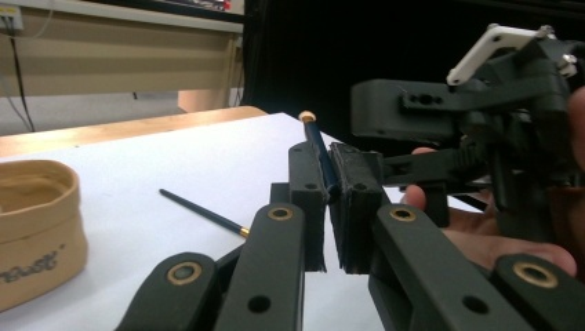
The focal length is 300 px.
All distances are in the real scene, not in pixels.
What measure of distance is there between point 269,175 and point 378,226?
1.160 feet

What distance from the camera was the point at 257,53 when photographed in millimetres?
1511

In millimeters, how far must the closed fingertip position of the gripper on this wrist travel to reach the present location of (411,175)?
89

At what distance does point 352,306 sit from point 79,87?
5.244 feet

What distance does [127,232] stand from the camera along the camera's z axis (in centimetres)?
27.9

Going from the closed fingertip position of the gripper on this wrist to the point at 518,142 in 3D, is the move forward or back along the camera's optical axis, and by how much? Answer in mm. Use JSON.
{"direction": "forward", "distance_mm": 21}

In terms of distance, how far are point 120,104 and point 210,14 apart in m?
1.175

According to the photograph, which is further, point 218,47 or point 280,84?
point 218,47

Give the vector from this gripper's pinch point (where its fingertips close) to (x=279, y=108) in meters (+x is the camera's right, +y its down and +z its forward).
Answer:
(-0.074, -0.292, 1.408)

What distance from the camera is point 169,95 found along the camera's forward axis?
2.511m

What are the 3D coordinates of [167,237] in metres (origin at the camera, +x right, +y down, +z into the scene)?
(-0.118, 0.069, 0.284)

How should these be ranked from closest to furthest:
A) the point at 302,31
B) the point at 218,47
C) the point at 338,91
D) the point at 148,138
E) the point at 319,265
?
the point at 319,265
the point at 148,138
the point at 338,91
the point at 302,31
the point at 218,47

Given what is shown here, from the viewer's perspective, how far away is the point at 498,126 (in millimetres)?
125

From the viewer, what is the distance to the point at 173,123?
21.67 inches

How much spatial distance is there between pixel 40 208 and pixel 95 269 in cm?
7.9

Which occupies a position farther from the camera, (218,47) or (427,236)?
(218,47)

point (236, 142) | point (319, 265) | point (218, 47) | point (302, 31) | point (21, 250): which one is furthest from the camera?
point (218, 47)

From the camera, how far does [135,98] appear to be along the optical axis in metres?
2.325

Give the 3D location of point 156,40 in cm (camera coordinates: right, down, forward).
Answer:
(-69.3, -64.0, 152.4)

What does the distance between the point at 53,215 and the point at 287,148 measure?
359 mm

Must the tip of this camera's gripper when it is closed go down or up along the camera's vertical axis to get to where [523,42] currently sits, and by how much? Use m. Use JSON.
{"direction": "up", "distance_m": 0.069}

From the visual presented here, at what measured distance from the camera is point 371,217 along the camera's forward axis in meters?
0.083

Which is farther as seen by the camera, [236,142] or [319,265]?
[236,142]

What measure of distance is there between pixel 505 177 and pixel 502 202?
12 millimetres

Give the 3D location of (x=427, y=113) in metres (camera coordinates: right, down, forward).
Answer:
(0.059, -0.022, 0.130)

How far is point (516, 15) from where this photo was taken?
82.4 centimetres

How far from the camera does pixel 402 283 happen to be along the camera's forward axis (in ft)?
0.202
